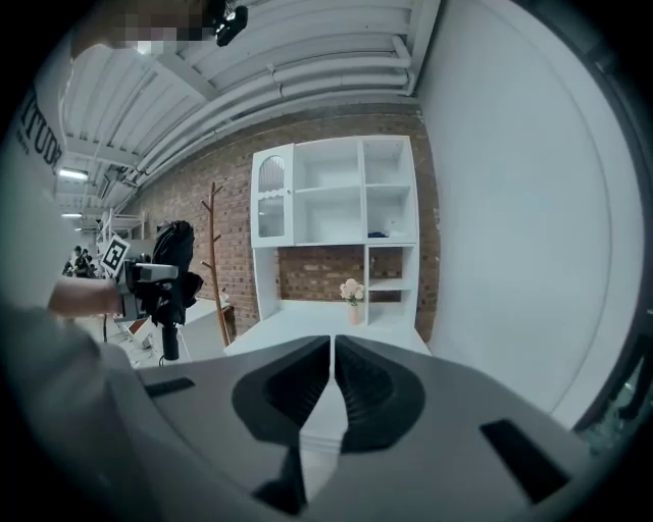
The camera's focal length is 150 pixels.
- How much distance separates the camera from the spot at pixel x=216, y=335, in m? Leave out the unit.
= 1.118
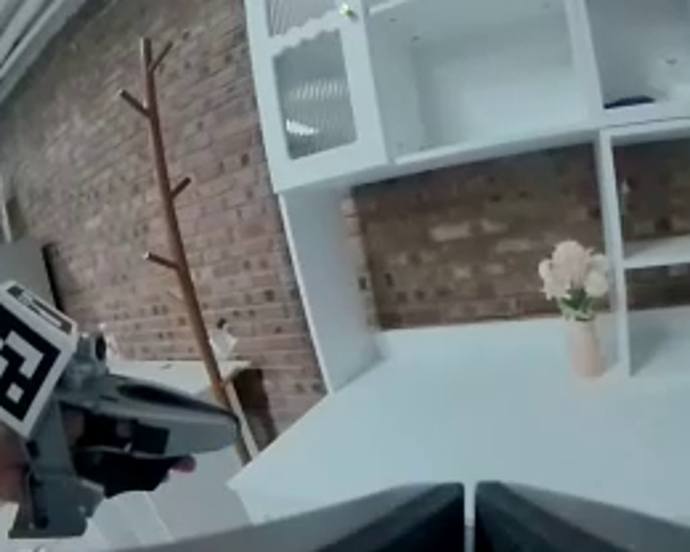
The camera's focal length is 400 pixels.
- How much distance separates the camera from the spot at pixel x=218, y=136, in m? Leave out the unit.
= 1.433
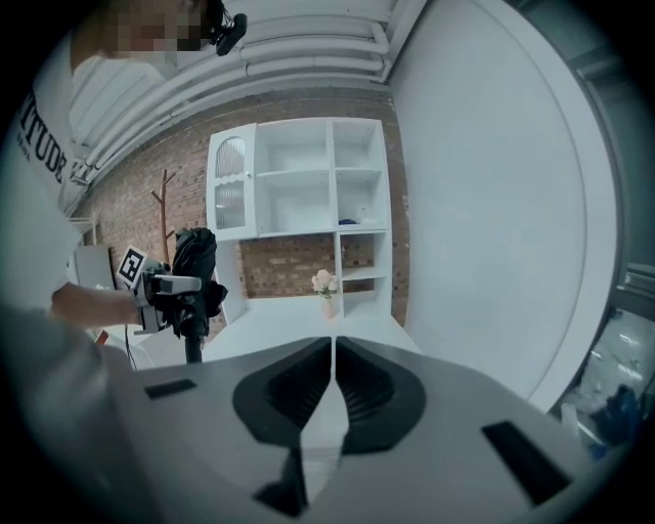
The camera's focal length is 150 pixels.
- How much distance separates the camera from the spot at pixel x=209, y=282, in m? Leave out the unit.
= 0.248
